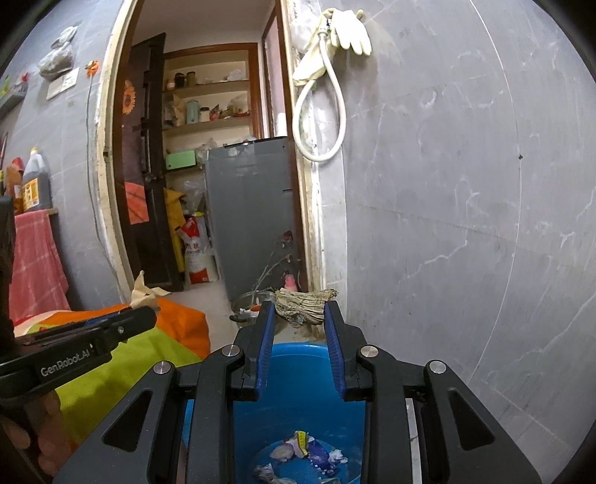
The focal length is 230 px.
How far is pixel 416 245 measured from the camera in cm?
49.8

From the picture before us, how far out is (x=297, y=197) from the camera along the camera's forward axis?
832 millimetres

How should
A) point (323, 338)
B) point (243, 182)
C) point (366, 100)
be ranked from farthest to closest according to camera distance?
point (243, 182) → point (323, 338) → point (366, 100)

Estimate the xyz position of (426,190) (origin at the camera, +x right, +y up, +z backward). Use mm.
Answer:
(286, 128, -433)

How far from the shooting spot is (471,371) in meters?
0.336

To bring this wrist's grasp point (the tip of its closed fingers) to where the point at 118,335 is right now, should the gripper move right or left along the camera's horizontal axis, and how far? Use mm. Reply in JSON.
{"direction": "left", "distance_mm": 113}

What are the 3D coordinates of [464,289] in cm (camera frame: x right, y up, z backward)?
(34.2, -8.3, -36.7)

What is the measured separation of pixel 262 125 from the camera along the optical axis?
170.8 centimetres

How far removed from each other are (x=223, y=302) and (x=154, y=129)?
1252 millimetres

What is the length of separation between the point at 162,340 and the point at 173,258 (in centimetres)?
134.5

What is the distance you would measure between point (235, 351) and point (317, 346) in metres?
0.291

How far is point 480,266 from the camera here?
0.325 m

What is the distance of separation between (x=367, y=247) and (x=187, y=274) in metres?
1.335

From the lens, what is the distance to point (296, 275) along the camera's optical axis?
109.0 cm

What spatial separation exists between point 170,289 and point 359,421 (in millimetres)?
1519

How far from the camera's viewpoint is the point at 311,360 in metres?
0.332

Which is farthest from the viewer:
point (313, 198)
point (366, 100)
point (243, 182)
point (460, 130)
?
point (243, 182)

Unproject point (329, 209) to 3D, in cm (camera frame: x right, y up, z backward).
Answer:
(11.6, 13.4, -78.6)

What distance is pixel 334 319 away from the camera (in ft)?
0.324

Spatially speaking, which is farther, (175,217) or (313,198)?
(175,217)

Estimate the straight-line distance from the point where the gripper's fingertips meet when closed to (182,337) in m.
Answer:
0.249

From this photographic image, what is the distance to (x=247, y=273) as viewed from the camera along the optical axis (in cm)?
112.8

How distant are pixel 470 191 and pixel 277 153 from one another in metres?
0.908

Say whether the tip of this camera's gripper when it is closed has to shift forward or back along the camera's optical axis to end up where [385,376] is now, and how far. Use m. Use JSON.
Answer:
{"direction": "back", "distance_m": 0.066}

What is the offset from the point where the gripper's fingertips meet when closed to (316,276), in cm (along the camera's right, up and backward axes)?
(7.7, -7.1, -73.1)

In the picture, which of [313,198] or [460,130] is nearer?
[460,130]

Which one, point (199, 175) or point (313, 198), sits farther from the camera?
point (199, 175)
